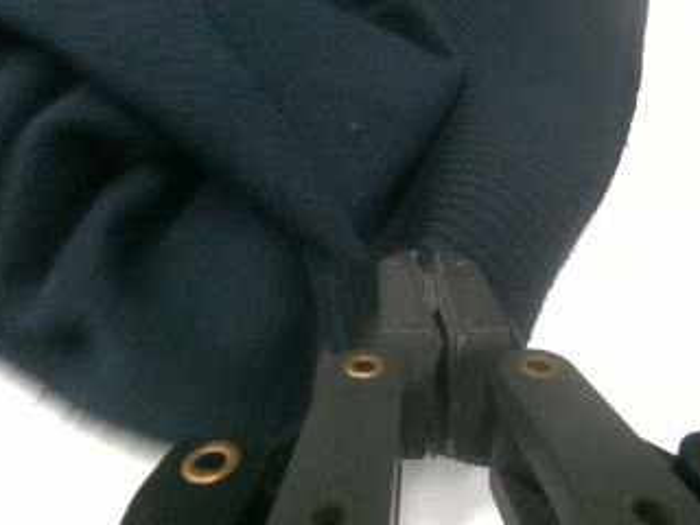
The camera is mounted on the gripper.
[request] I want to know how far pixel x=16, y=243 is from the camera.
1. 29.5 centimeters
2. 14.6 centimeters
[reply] 2
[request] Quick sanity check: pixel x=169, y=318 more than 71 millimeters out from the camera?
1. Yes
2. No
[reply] 1
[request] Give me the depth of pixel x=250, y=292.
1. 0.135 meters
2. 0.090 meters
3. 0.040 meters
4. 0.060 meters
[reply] 1
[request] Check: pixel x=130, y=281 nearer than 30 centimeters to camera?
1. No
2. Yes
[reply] 2
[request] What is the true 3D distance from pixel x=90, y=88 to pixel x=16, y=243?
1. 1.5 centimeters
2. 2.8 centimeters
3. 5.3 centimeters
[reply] 3
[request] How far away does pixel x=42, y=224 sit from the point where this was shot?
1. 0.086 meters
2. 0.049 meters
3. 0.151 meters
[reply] 3
